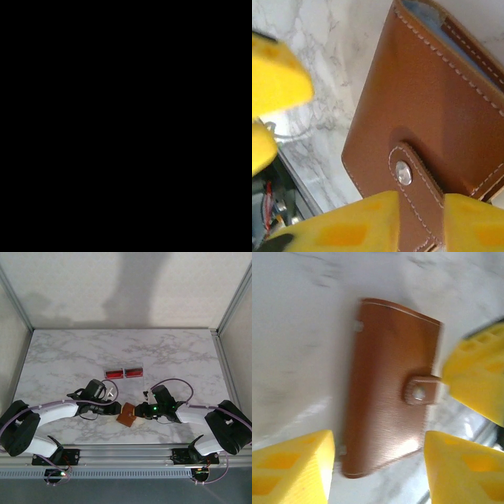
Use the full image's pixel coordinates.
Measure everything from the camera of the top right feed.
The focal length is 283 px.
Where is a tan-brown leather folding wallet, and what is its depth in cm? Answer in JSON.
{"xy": [441, 124], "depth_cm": 9.4}
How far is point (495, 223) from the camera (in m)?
0.070
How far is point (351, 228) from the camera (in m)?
0.070
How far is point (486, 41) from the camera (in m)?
0.098
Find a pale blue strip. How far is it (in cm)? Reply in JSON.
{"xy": [421, 15], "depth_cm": 10.1}
